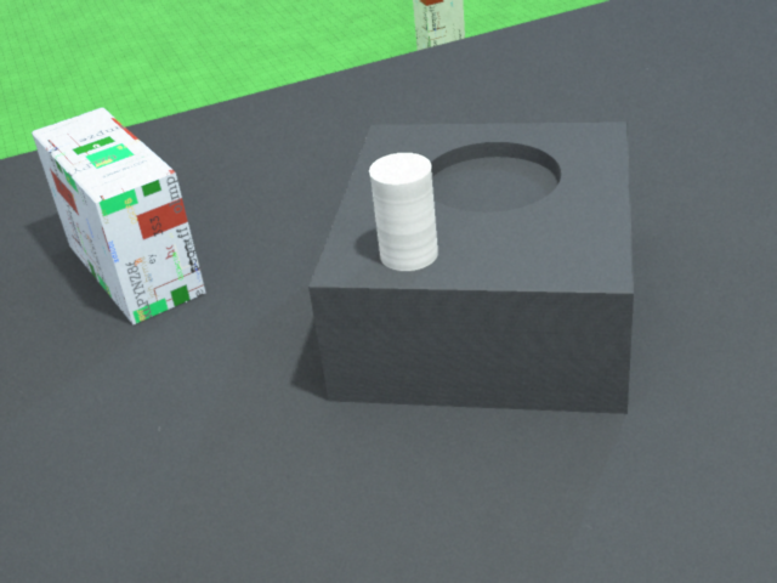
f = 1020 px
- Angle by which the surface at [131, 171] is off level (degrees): 0
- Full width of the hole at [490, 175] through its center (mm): 52
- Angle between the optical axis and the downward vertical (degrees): 54
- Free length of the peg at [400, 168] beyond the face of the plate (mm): 33
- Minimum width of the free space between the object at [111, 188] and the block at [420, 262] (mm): 66
